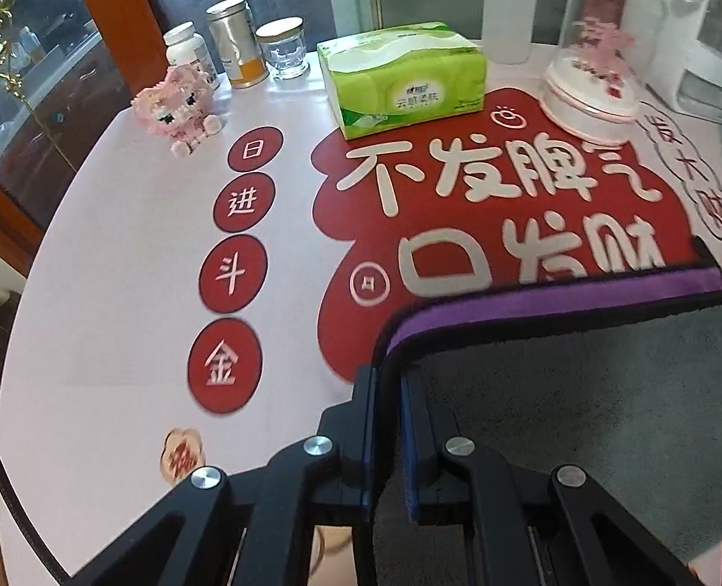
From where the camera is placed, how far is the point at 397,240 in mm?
240

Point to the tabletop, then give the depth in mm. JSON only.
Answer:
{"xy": [119, 252], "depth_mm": 276}

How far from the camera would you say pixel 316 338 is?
216 mm

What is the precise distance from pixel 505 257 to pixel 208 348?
0.205 metres

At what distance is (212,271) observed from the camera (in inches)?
9.82

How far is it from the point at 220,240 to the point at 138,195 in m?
0.141

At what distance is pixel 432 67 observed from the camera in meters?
0.244

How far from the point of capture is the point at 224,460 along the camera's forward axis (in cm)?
18.7

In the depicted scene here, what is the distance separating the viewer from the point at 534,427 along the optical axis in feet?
0.445

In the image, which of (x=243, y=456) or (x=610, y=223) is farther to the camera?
(x=610, y=223)

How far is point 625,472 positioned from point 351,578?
151mm

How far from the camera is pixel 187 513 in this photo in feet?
0.182

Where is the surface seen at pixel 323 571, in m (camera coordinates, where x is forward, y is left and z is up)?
(0.151, 0.022, -0.151)

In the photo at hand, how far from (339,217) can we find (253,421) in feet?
0.494

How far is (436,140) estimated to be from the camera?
0.929ft

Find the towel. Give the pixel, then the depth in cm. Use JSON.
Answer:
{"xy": [616, 403], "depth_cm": 13.3}

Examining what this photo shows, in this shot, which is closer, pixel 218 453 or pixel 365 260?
pixel 218 453

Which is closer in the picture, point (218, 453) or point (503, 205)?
point (218, 453)

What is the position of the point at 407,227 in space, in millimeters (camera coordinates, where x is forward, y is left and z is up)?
(244, -32, 45)
